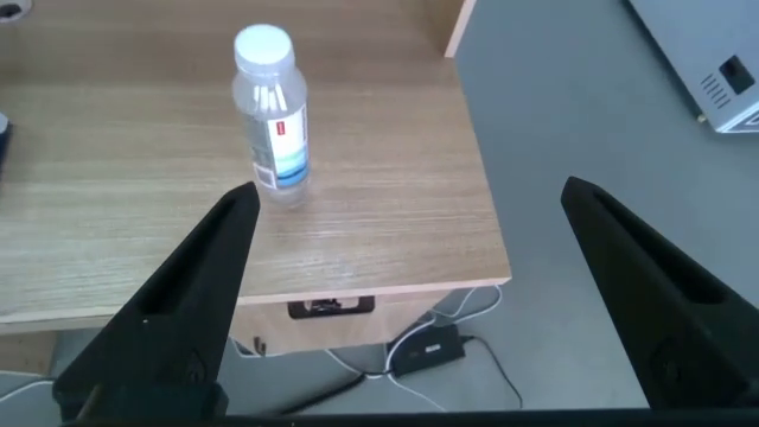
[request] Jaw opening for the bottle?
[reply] about 4.7 cm
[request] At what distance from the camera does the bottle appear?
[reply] about 28.1 cm
